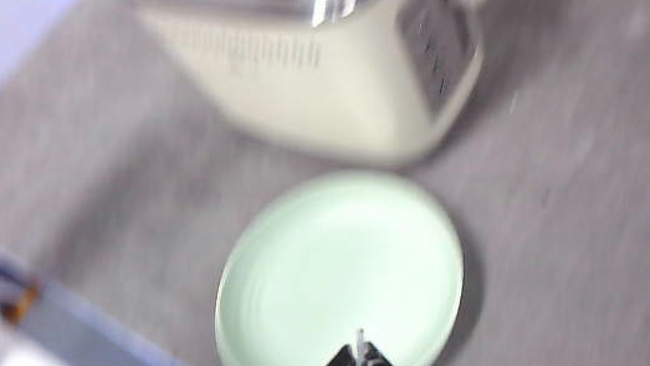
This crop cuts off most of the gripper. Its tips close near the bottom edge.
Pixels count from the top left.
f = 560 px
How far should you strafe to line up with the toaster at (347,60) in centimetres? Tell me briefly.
From here, 0.7cm to the left.
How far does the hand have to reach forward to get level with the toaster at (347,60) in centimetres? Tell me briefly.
26.7cm forward.
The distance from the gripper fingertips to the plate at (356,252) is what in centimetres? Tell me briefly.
The fingertips are 32.1cm from the plate at (356,252).
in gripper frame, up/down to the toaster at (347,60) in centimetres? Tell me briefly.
A correction of 5.6cm up.
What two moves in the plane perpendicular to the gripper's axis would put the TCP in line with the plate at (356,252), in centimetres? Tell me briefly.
You'd move 0.2cm to the left and 9.3cm down.
